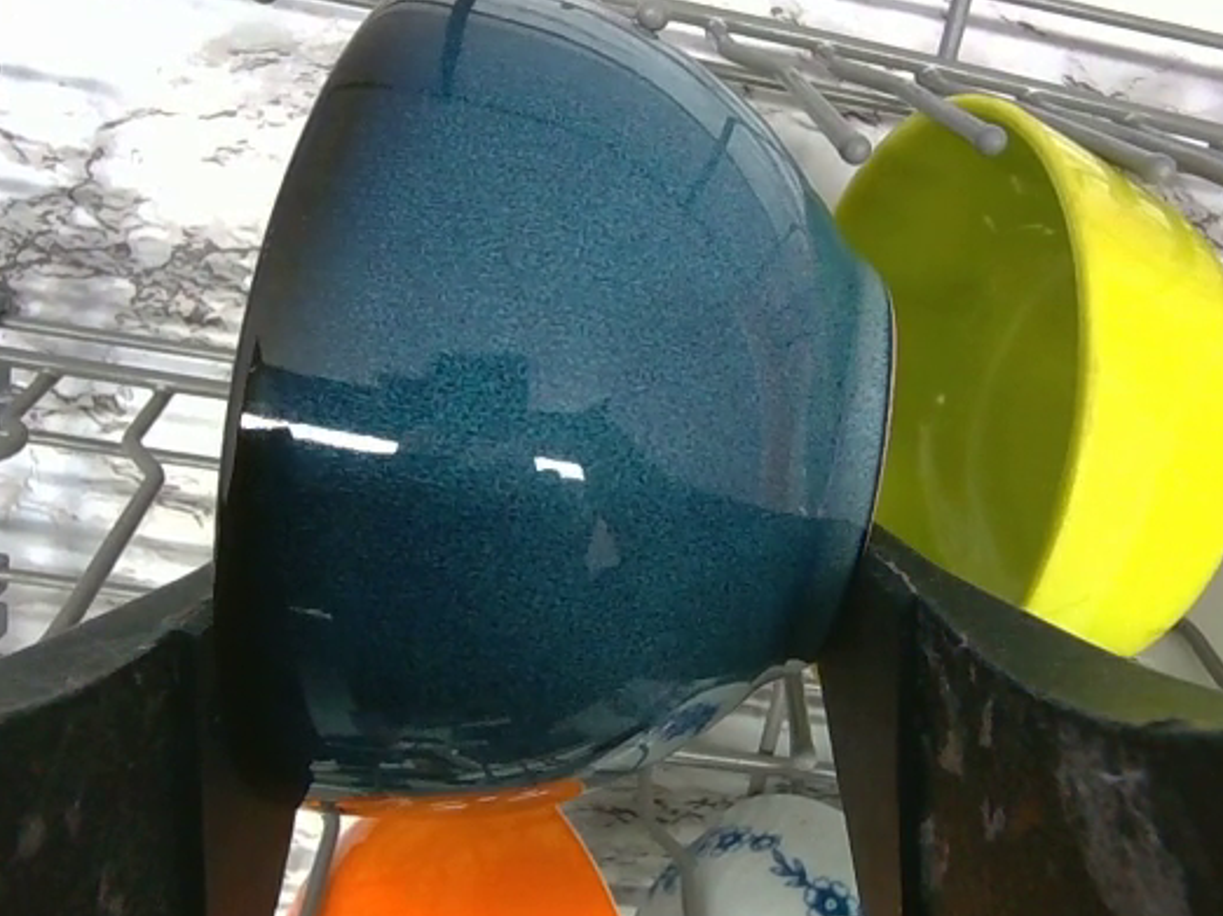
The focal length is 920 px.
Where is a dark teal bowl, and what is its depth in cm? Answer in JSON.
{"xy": [556, 422], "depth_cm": 8.8}
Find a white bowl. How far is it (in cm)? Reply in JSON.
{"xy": [776, 875], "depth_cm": 21.8}
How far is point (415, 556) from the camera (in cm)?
8.6
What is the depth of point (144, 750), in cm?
8.0
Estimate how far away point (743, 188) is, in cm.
10.3
